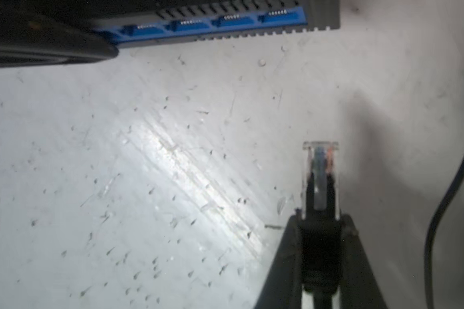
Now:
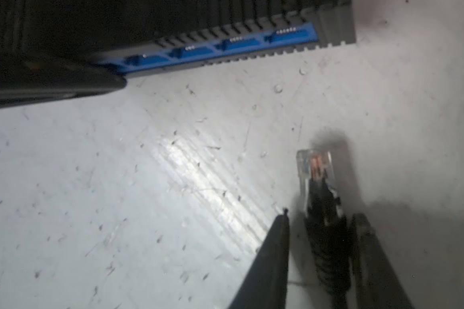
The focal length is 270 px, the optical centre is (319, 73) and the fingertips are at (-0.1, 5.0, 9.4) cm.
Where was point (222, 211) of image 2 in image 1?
[208, 167]
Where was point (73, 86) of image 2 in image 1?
[71, 50]
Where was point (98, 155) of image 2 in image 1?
[93, 116]
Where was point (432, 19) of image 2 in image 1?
[398, 9]
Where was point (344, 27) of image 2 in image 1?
[330, 13]
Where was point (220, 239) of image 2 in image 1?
[207, 191]
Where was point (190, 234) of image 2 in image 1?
[180, 187]
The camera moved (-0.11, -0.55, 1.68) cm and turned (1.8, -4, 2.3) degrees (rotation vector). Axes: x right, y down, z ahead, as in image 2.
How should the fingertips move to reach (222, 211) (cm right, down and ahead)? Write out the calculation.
Match in image 1: (208, 167)
Lens distortion: small
Without the rotation = (208, 167) rotated by (-1.8, 4, -2.3) degrees = (232, 178)
Disparity in y = 178 - 211 = -33 px
Pixels from centre = 178 - 73 = 105 px
Depth = (focal length * move down - pixels from centre * move ahead) / disparity = (270 * (-0.55) - 105 * 1.68) / (-33) = (-148.5 - 176.4) / (-33) = -324.9 / (-33) = 9.8 cm
Right of the camera ≈ -3.6 cm
Down from the camera ≈ 4.7 cm
From the fingertips = (right, down, depth) - fingertips = (-3.6, 4.7, 9.8) - (-0.1, 5.0, 9.4) = (-3.5, -0.3, 0.4) cm
Would closing now pinch that exact spot? maybe
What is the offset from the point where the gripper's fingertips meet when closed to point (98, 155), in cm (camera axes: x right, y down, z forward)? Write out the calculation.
Match in image 1: (93, 116)
Lens distortion: small
Without the rotation = (93, 116) rotated by (-1.8, 4, -2.3) degrees = (124, 130)
Disparity in x = 124 - 98 = 26 px
Pixels from centre = 124 - 319 = -195 px
Depth = (focal length * move right - pixels from centre * move ahead) / disparity = (270 * (-0.11) - (-195) * 1.68) / 26 = (-29.7 - (-327.6)) / 26 = 297.9 / 26 = 11.5 cm
Right of the camera ≈ -9.5 cm
Down from the camera ≈ 3.3 cm
From the fingertips = (right, down, depth) - fingertips = (-9.5, 3.3, 11.5) - (-0.1, 5.0, 9.4) = (-9.4, -1.7, 2.1) cm
Would closing now pinch that exact spot? no
